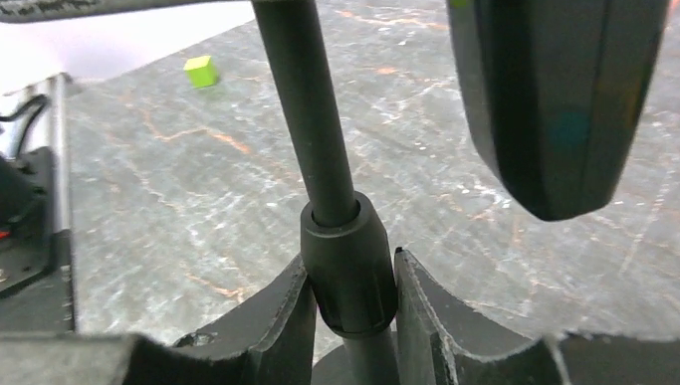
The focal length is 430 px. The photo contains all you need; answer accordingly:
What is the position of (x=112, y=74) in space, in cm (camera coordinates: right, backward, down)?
(-33.5, -65.3, -17.4)

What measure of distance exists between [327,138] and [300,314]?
0.135 feet

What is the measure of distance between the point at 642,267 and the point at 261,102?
367 millimetres

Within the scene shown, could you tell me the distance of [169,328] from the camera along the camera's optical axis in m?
0.29

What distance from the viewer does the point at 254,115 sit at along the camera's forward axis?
0.45m

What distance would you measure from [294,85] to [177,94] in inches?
18.92

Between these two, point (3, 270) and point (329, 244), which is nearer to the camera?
point (329, 244)

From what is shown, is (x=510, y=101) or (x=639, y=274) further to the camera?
(x=639, y=274)

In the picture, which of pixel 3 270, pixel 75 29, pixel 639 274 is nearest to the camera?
pixel 639 274

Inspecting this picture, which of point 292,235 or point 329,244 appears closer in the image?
point 329,244

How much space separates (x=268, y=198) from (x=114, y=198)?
0.15 m

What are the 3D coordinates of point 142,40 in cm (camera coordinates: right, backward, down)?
(-28.4, -64.1, -21.9)

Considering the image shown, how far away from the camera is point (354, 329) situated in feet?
0.40

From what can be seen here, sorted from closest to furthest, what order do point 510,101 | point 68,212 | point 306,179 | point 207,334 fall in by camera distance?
point 510,101
point 207,334
point 306,179
point 68,212

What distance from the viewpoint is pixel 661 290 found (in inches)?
9.00

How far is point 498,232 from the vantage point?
281 millimetres

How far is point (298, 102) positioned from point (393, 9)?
51.9 centimetres

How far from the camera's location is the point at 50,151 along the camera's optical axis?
1.547ft

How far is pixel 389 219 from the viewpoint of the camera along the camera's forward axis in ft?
1.02

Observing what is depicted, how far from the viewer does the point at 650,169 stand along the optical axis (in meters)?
0.29

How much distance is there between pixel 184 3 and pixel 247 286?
0.25 meters

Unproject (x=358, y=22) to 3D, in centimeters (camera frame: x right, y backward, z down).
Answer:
(2.5, -54.9, -21.4)

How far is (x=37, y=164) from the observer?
0.45 metres
